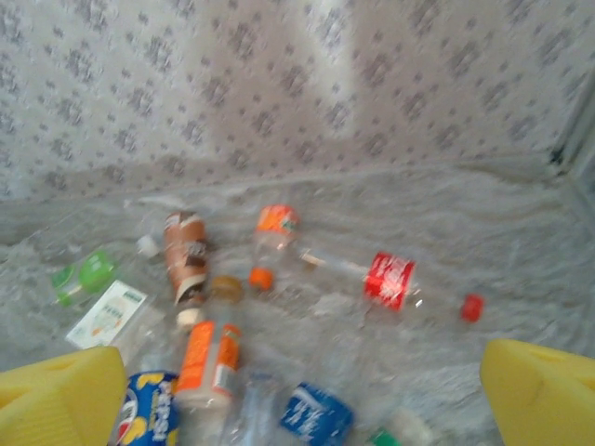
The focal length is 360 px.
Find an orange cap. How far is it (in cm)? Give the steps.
Position in the image: (261, 276)
Edge pixels: (250, 276), (273, 281)
Span in the image = √((273 − 250)² + (281 − 276)²) = 24 px
Real span ≈ 3.0 cm
Depth = focal length × real span ÷ span in the image = 360 × 3.0 ÷ 24 = 45.0 cm
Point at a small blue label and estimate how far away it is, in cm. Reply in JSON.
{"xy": [317, 417], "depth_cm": 33.1}
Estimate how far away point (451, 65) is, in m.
0.494
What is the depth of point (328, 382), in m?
0.407
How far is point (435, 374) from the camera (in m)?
0.396
